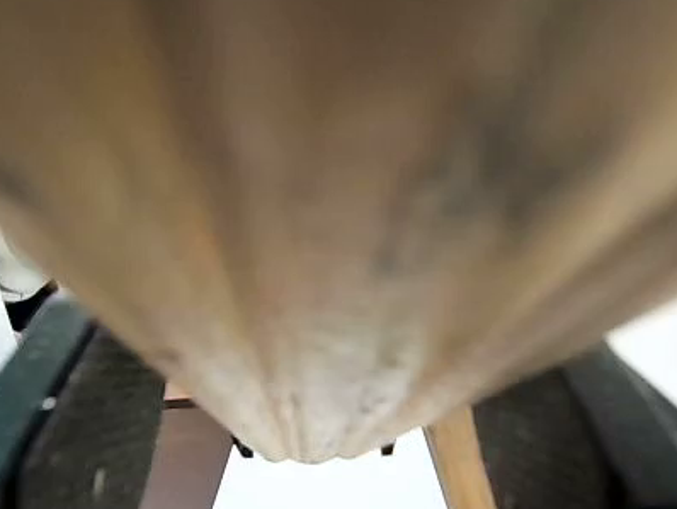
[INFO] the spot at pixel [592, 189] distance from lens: 5 cm
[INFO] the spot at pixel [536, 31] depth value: 5 cm
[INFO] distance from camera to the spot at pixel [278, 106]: 5 cm
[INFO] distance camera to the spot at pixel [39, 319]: 7 cm
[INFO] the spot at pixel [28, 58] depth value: 5 cm
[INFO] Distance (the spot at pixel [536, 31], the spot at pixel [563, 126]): 1 cm
